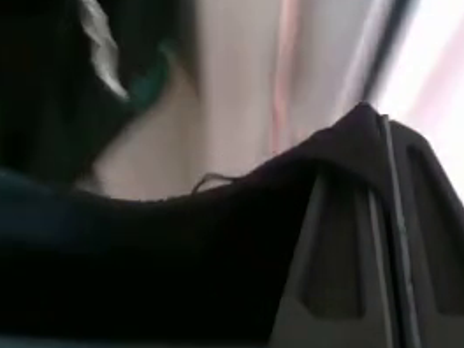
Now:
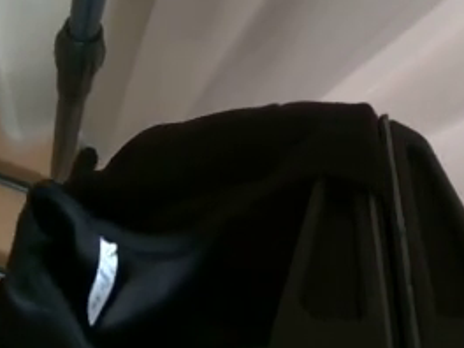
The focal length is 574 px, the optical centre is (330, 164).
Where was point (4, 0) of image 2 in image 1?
[215, 146]
